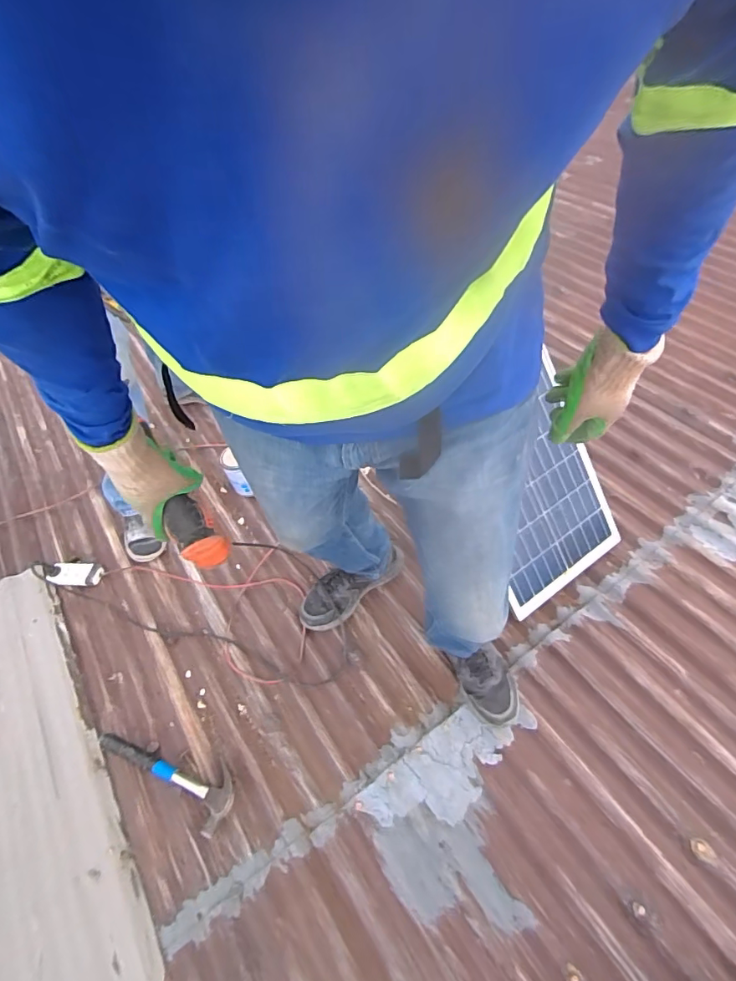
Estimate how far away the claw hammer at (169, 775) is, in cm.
103.9
